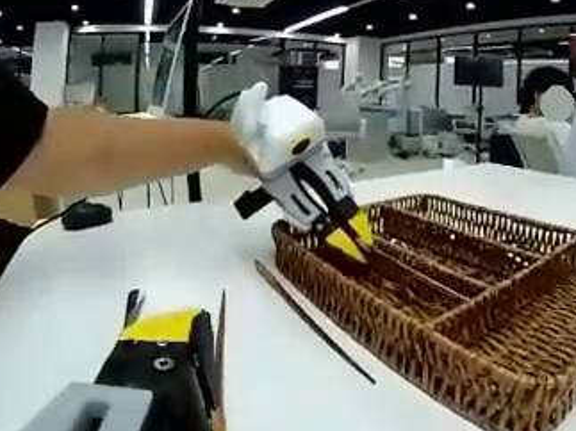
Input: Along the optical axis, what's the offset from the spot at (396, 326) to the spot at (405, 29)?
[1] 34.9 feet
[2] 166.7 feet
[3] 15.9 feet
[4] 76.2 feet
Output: 3
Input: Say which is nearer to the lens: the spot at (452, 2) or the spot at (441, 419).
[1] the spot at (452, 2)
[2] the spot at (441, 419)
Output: 2
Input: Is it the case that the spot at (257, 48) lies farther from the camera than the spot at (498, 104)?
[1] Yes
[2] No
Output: 1
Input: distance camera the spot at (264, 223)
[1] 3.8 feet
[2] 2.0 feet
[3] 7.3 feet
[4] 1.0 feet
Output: 2
